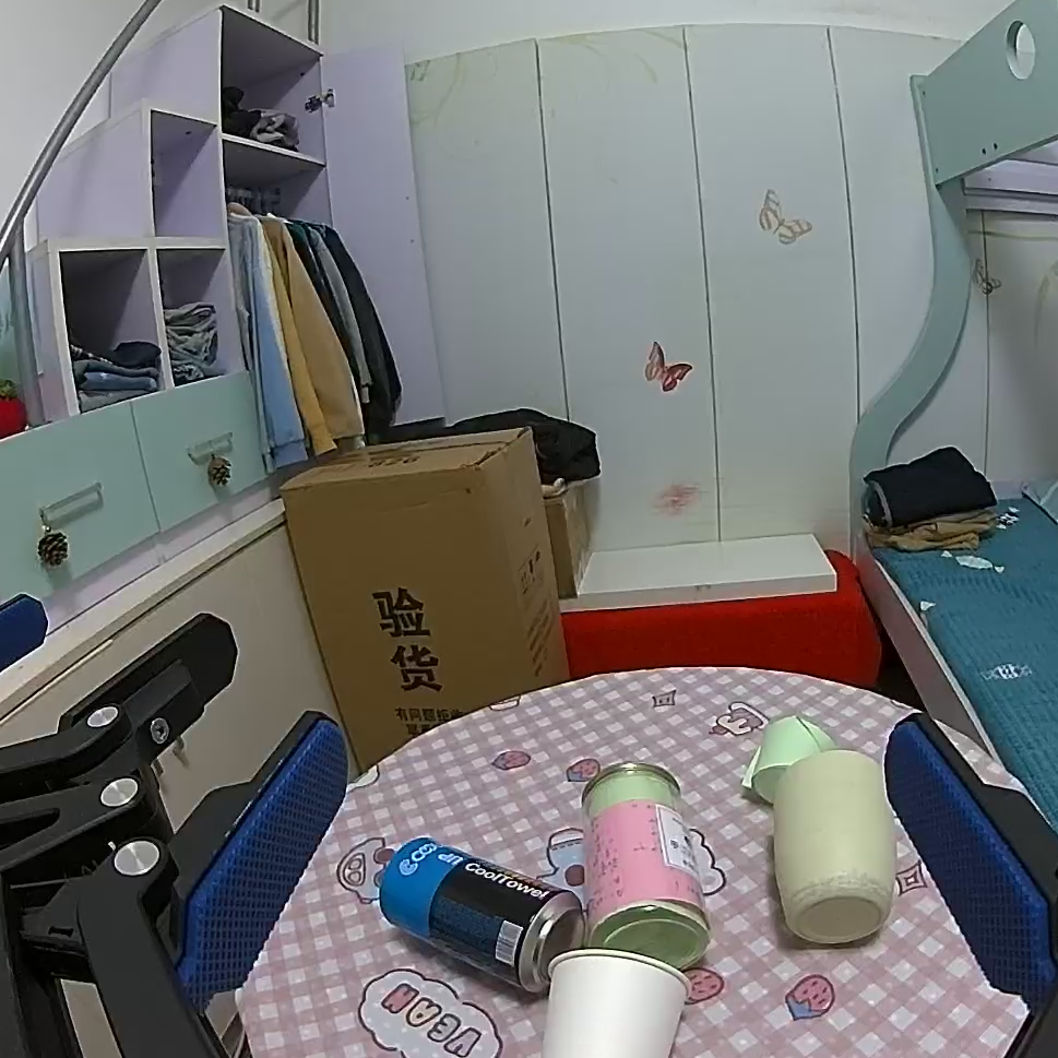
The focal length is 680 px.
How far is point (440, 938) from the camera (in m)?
0.326
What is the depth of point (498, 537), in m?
1.180
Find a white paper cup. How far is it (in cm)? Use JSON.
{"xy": [614, 1006], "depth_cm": 25.7}
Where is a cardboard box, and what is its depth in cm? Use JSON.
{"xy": [566, 508], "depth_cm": 161.2}
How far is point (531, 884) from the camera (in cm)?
34.0
